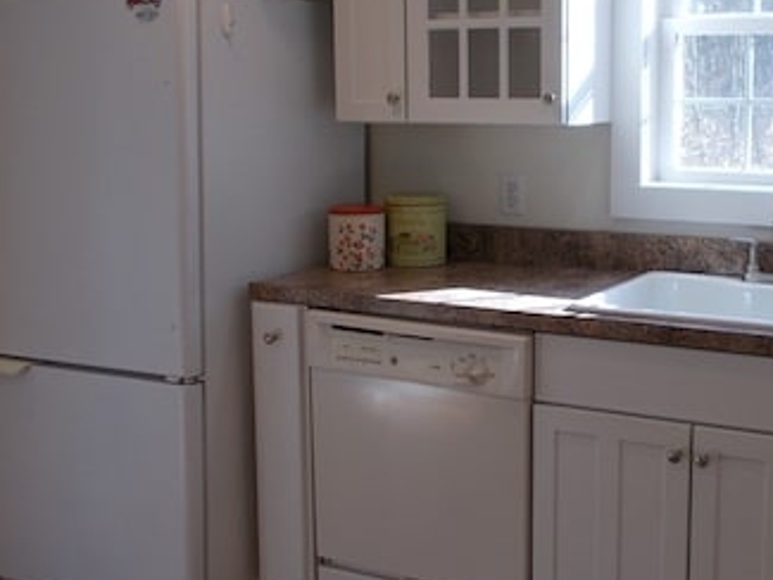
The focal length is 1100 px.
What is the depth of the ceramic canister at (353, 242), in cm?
294.9
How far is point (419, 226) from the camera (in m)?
3.029
